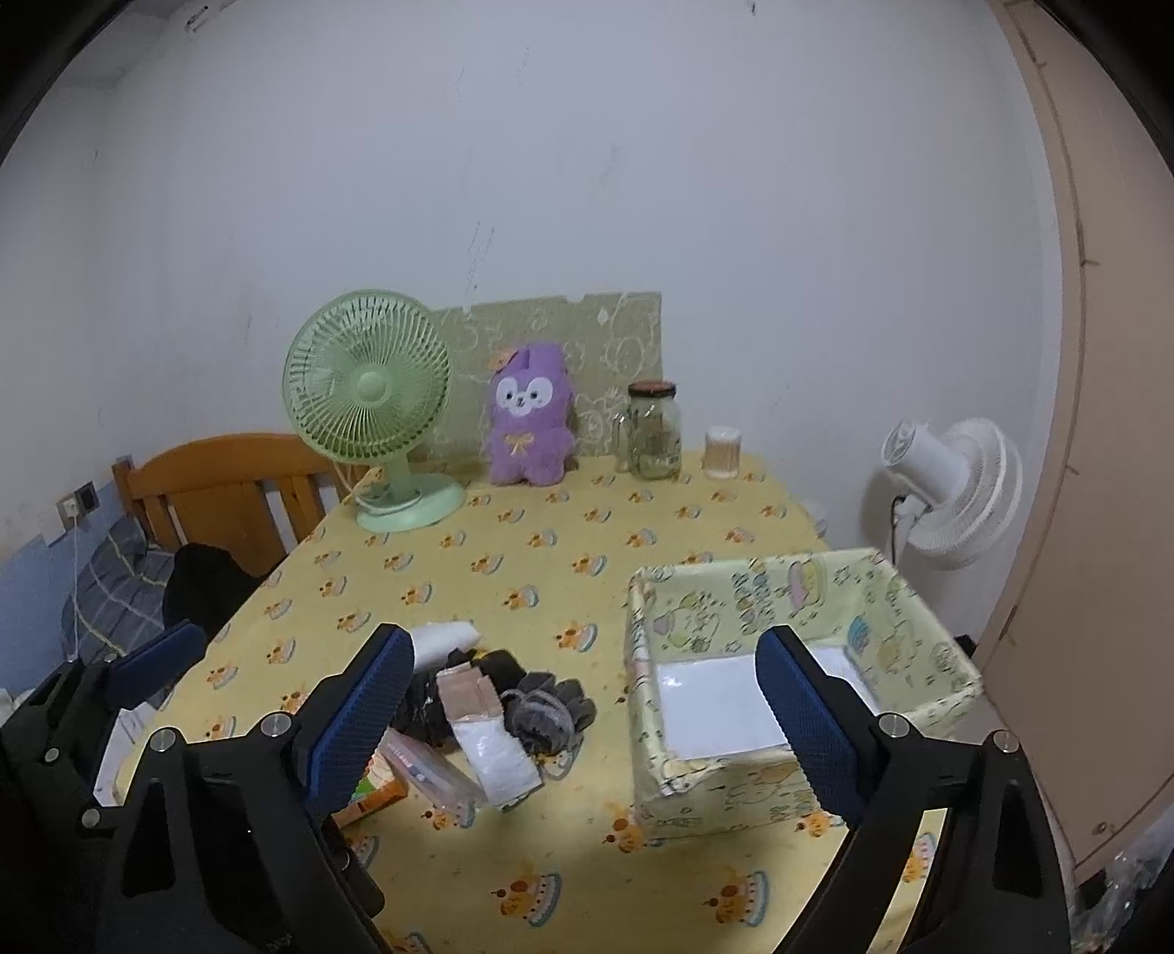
> Give me the depth of the purple plush toy. (Unit: mm) Just the number.
670
> Can the hand, opened 70mm, get around the purple plush toy?
no
> what is distance of the green desk fan to the camera
(Unit: mm) Just the number.
458
